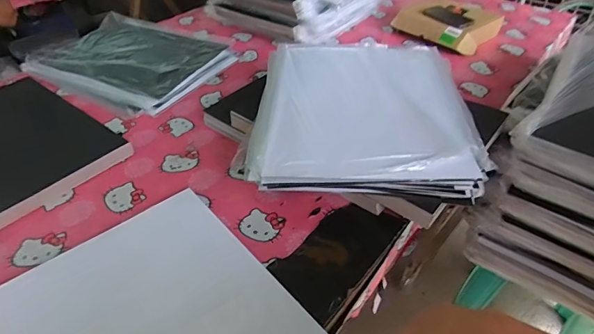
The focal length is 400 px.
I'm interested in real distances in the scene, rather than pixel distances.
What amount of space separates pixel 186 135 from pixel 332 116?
39.0 cm

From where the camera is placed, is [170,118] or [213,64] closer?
[170,118]

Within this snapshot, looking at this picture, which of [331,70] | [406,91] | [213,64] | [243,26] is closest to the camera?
[406,91]

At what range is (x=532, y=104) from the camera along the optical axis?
0.961 metres

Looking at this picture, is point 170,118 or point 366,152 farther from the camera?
point 170,118

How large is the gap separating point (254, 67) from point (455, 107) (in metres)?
0.733

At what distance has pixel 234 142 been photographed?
3.244 ft

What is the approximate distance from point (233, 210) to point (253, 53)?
732mm

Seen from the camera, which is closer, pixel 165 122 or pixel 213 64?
pixel 165 122

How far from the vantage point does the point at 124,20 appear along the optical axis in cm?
156.5

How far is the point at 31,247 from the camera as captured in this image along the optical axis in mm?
749

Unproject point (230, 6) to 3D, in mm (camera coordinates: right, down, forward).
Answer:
(-246, -594, 1471)

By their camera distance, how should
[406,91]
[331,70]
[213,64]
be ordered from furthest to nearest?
1. [213,64]
2. [331,70]
3. [406,91]

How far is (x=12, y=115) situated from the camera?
4.423 feet

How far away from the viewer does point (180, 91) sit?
1.172 m

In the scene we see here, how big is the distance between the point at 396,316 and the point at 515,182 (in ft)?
3.282

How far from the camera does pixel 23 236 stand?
772 millimetres

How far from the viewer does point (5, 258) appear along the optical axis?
0.735m

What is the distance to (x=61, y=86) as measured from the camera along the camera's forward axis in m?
1.172

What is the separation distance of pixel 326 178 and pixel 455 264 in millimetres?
1094

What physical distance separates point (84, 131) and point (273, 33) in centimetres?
78.8

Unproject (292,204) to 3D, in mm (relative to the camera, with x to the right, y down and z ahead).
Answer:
(-9, 78, 815)

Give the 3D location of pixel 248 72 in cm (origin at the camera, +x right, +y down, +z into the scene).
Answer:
(-15.9, -31.2, 130.3)
